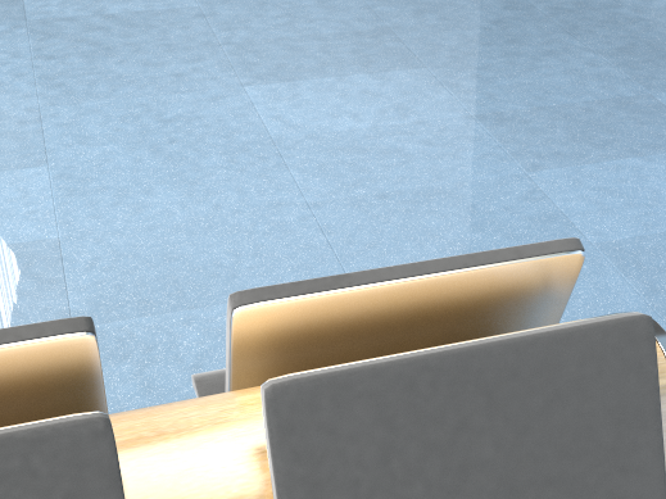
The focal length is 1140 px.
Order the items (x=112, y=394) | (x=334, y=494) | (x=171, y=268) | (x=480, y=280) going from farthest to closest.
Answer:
(x=171, y=268) → (x=112, y=394) → (x=480, y=280) → (x=334, y=494)

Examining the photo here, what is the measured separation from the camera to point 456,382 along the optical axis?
4.34 ft

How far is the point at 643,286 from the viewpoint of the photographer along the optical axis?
10.2 ft

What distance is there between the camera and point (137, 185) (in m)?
3.68

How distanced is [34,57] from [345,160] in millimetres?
1559

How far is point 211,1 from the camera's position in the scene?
526 cm

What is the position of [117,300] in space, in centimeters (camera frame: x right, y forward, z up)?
(-57, 310, -14)

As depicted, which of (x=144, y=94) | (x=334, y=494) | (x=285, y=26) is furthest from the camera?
(x=285, y=26)

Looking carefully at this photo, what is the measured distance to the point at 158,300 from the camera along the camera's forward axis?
3090mm

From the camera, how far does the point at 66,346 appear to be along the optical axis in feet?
4.59

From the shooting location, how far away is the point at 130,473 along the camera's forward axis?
1.34 metres

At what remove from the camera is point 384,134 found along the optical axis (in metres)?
4.00

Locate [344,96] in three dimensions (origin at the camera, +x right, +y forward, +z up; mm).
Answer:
(45, 4286, 572)

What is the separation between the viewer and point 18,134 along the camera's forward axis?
4.03m

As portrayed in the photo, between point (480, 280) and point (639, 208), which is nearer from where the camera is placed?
point (480, 280)

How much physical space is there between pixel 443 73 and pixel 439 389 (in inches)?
130

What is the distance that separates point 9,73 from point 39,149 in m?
0.73

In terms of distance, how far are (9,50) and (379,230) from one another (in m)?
2.08

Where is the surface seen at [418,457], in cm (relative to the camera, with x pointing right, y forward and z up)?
(10, 132, -24)

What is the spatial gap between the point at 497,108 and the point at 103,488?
315cm

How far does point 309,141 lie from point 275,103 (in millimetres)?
363

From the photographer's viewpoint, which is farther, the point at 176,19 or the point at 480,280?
the point at 176,19

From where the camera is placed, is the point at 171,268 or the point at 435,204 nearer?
the point at 171,268
